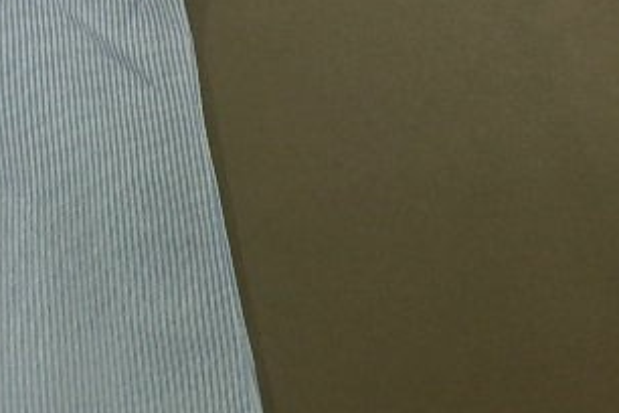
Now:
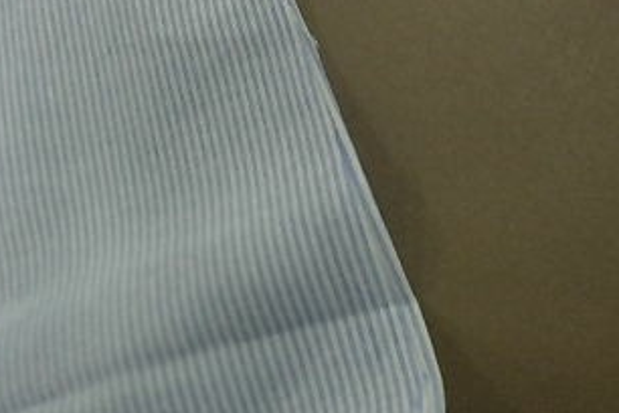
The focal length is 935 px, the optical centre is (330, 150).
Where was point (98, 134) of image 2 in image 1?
[76, 400]
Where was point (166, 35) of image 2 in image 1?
[138, 321]
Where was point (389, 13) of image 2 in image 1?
[313, 339]
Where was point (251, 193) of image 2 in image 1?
out of view
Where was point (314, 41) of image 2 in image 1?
[253, 351]
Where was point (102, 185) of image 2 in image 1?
out of view
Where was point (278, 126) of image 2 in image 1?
out of view
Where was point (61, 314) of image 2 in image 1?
out of view
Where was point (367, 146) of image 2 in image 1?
out of view
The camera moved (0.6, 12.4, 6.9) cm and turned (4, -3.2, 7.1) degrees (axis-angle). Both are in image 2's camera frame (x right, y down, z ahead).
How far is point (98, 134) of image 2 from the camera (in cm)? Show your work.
Match in image 1: (76, 400)
Lens distortion: small
Corrected for the turn = (76, 400) rotated by (-4, 3.2, -7.1) degrees = (163, 494)
Shift in y = 494 - 134 = 360 px
Pixels from centre = 494 - 150 = 344 px
Depth = (focal length * move down - pixels from centre * move ahead) / shift = (935 * 12.4 - 344 * 6.9) / 360 = (11594 - 2373.6) / 360 = 9220.4 / 360 = 25.6 cm
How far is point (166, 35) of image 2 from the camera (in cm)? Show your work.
Match in image 1: (138, 321)
Lens distortion: small
Corrected for the turn = (138, 321) rotated by (-4, 3.2, -7.1) degrees = (216, 407)
Shift in y = 407 - 35 = 372 px
Pixels from centre = 407 - 150 = 257 px
Depth = (focal length * move down - pixels from centre * move ahead) / shift = (935 * 12.4 - 257 * 6.9) / 372 = (11594 - 1773.3) / 372 = 9820.7 / 372 = 26.4 cm
